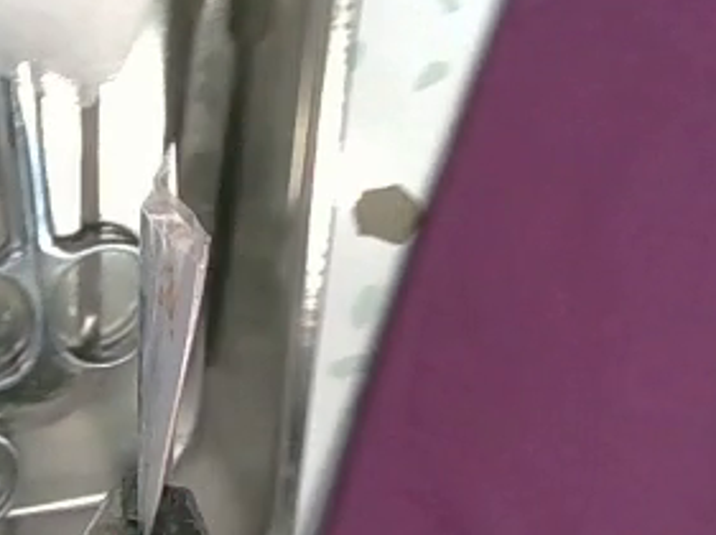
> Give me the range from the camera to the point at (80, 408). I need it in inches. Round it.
Around 9 inches
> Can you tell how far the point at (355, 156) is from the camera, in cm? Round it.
Around 23 centimetres
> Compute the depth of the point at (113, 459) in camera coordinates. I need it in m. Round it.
Around 0.23 metres
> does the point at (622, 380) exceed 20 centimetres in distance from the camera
Yes
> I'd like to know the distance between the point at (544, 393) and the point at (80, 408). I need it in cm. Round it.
Around 13 centimetres
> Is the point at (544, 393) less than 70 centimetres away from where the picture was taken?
Yes
